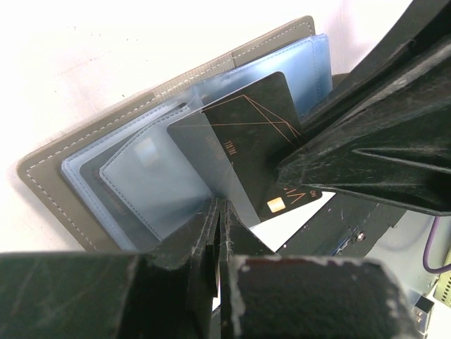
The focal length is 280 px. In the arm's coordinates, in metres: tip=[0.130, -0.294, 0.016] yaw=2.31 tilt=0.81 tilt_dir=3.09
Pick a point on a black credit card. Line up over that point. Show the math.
Black credit card: at (246, 127)
Going straight down, the gripper lands at: (210, 195)
Gap right in the image ≈ 0.005 m
Gap up in the image ≈ 0.043 m
Image right, in the arm's axes = (cos(yaw), sin(yaw)) = (cos(2.31), sin(2.31)) = (-0.674, 0.739)
Image up, in the arm's axes = (-sin(yaw), cos(yaw)) = (-0.739, -0.674)
Move = gap right × image right + gap up × image up = 0.005 × (-0.674, 0.739) + 0.043 × (-0.739, -0.674) = (-0.035, -0.025) m
Goal = tip + move = (0.130, -0.294) + (-0.035, -0.025) = (0.095, -0.319) m
Length of the move = √((-0.035)² + (-0.025)²) = 0.043 m
Lined up before moving (within 0.02 m)? 0.043 ≥ 0.02, so no
